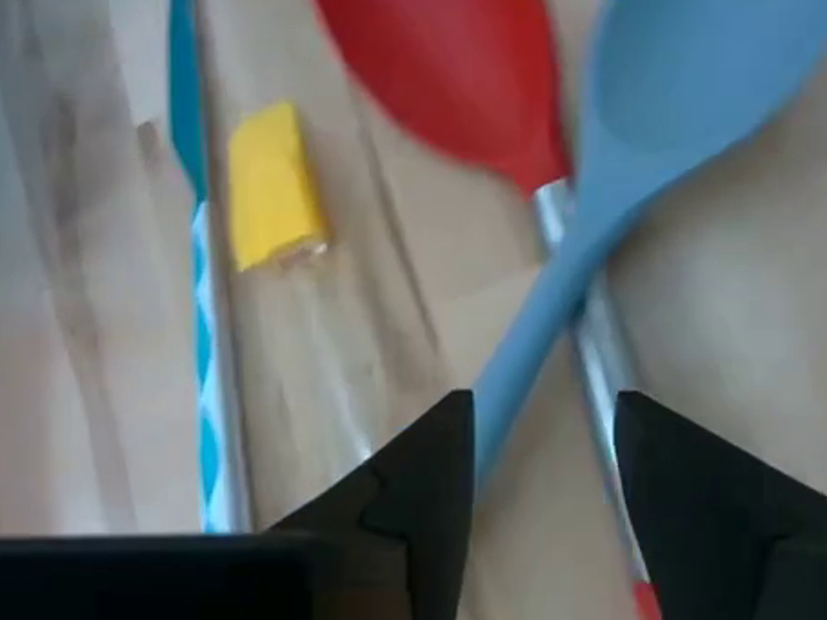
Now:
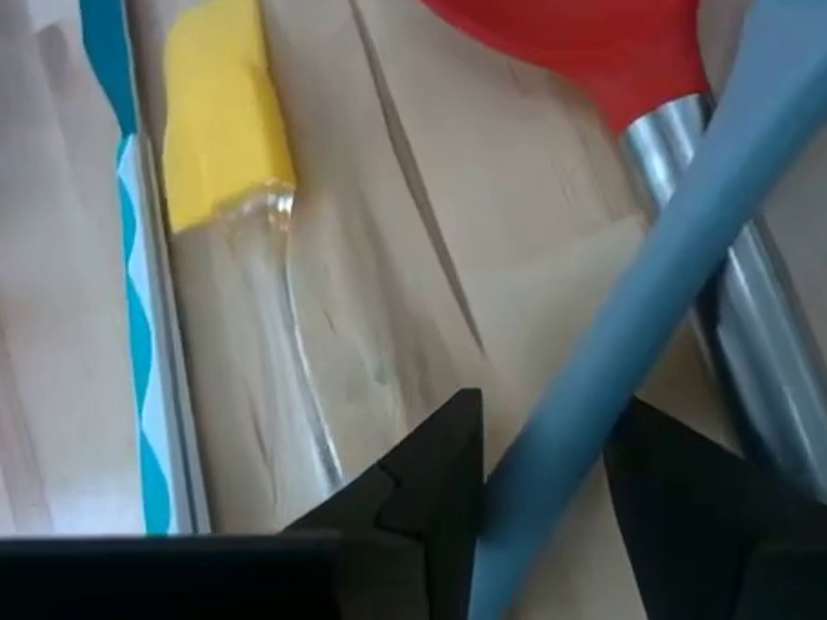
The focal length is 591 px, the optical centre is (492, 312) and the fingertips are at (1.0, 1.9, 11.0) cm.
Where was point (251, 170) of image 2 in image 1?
[295, 227]
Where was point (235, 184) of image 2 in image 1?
[284, 236]
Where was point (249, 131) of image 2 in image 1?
[294, 202]
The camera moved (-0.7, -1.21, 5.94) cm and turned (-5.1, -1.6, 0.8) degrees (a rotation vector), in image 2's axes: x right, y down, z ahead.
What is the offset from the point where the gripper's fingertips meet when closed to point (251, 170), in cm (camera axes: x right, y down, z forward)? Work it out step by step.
Match in image 1: (295, 227)
Lens distortion: small
Corrected for the turn = (295, 227) rotated by (5.1, 1.6, -0.8) degrees = (309, 176)
Parallax in x = 309 − 251 = 58 px
Pixels from centre = 309 − 492 = -183 px
Depth = (focal length × move right − pixels from centre × move ahead) / parallax = (591 × (-0.7) − (-183) × 5.94) / 58 = (-413.7 − (-1087.02)) / 58 = 673.32 / 58 = 11.6 cm
Right of the camera = (x − centre x) × depth / focal length = (251 − 492) × 11.6 / 591 = -4.7 cm
Down from the camera = (y − centre y) × depth / focal length = (170 − 312) × 11.6 / 591 = -2.8 cm
From the fingertips = (right, down, depth) − fingertips = (-4.7, -2.8, 11.6) − (1.0, 1.9, 11.0) = (-5.7, -4.7, 0.6) cm
Between the fingers? no
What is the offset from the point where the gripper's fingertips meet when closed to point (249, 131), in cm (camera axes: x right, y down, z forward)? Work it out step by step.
Match in image 1: (294, 202)
Lens distortion: small
Corrected for the turn = (294, 202) rotated by (5.1, 1.6, -0.8) degrees = (306, 150)
Parallax in x = 306 − 249 = 57 px
Pixels from centre = 306 − 492 = -186 px
Depth = (focal length × move right − pixels from centre × move ahead) / parallax = (591 × (-0.7) − (-186) × 5.94) / 57 = (-413.7 − (-1104.84)) / 57 = 691.14 / 57 = 12.1 cm
Right of the camera = (x − centre x) × depth / focal length = (249 − 492) × 12.1 / 591 = -5.0 cm
Down from the camera = (y − centre y) × depth / focal length = (131 − 312) × 12.1 / 591 = -3.7 cm
From the fingertips = (right, down, depth) − fingertips = (-5.0, -3.7, 12.1) − (1.0, 1.9, 11.0) = (-6.0, -5.6, 1.1) cm
Between the fingers? no
